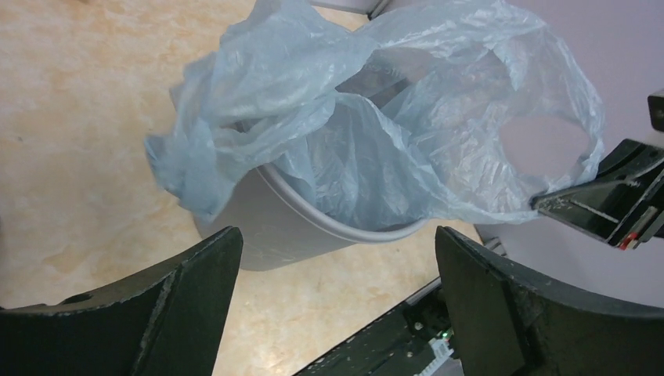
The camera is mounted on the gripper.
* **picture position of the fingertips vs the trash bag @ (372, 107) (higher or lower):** lower
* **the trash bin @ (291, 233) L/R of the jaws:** left
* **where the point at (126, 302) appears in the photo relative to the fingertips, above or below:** below
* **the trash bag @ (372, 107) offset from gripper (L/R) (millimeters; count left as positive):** -25
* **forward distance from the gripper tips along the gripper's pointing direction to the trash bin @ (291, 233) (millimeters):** 82
